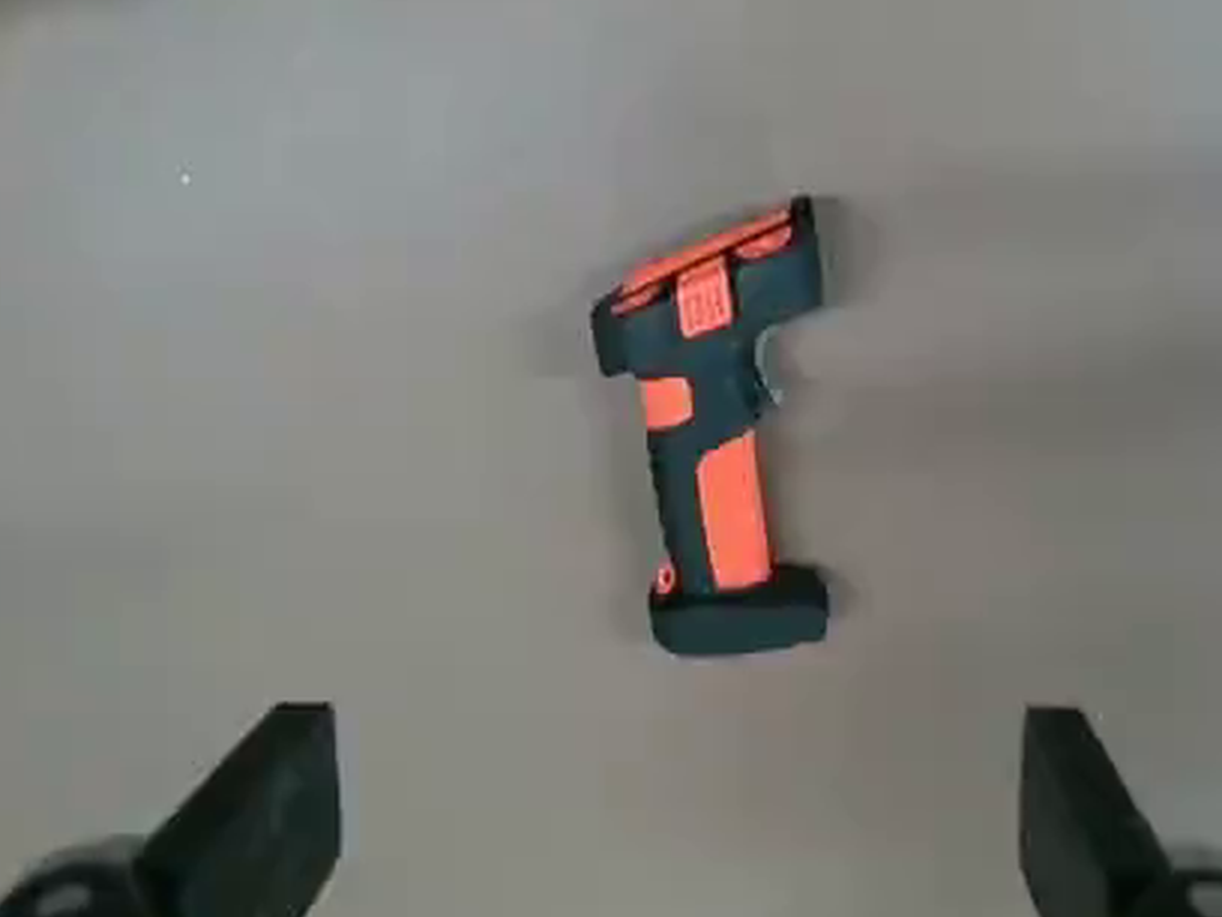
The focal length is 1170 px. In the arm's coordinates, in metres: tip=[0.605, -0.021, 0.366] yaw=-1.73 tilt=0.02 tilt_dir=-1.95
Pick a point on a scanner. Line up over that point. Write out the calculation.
Scanner: pixel (711, 427)
Spot straight below the gripper: (726, 362)
Offset right in the image: about -0.007 m
Offset up in the image: about -0.028 m
Image right, in the arm's axes = (cos(yaw), sin(yaw)) = (cos(-1.73), sin(-1.73)) = (-0.159, -0.987)
Image up, in the arm's axes = (-sin(yaw), cos(yaw)) = (0.987, -0.159)
Move = offset right * image right + offset up * image up = -0.007 * (-0.159, -0.987) + (-0.028) * (0.987, -0.159) = (-0.027, 0.011) m
Goal = tip + move = (0.605, -0.021) + (-0.027, 0.011) = (0.578, -0.010) m
Length of the move = sqrt((-0.027)^2 + 0.011^2) = 0.029 m
Lined up to begin with (within 0.02 m)? 0.029 >= 0.02, so no
